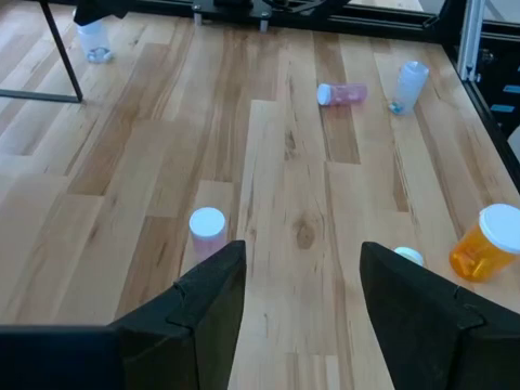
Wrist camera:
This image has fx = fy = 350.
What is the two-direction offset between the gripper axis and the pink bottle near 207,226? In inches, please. Left: 2.5 in and down: 2.1 in.
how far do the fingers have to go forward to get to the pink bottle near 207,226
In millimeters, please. 139 mm.
